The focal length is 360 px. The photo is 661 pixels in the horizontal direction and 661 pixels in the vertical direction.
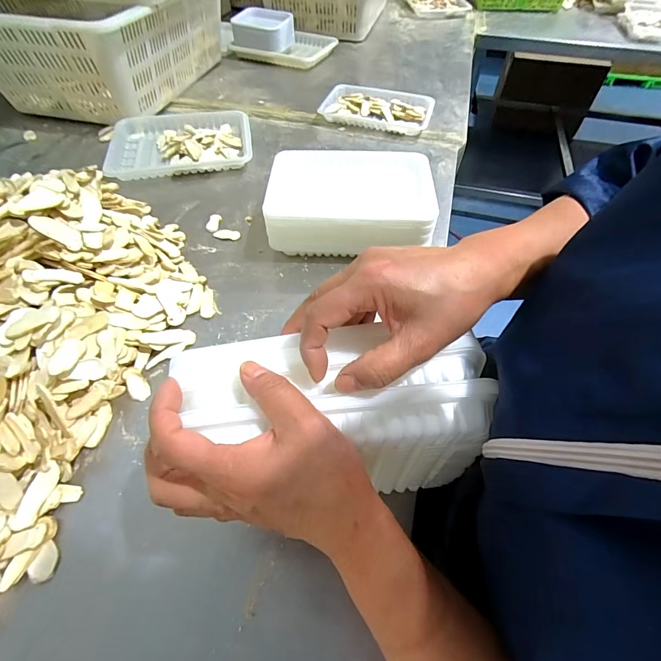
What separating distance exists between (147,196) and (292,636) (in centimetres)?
67.9

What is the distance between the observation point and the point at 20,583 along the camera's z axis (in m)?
0.315

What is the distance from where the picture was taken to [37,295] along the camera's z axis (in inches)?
16.08

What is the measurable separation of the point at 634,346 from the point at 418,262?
0.387 feet

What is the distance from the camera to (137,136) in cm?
76.9

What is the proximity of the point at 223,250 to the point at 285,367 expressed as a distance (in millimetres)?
374

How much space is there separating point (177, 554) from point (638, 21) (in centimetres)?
189.7

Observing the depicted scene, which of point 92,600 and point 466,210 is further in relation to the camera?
point 466,210

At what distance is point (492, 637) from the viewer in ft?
0.667

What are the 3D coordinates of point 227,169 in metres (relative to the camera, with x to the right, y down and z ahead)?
(-0.196, -0.307, 0.693)

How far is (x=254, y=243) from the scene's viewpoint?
57.8 centimetres

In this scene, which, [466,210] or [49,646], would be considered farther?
[466,210]

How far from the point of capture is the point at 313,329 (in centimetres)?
22.9

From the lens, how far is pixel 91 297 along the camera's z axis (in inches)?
16.89

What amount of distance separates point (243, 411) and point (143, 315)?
0.295 metres

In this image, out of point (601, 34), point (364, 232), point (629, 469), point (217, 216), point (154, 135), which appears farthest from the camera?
point (601, 34)

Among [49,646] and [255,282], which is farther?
[255,282]

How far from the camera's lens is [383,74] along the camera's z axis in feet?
3.354

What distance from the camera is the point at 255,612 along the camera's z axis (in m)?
0.304

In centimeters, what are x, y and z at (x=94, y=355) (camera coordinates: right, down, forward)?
(-25.5, 2.7, 39.4)

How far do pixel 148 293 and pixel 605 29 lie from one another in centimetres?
171.1

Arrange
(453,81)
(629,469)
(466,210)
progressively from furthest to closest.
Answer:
(466,210)
(453,81)
(629,469)

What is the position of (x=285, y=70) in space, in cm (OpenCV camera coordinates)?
(-12.4, -72.7, 101.6)
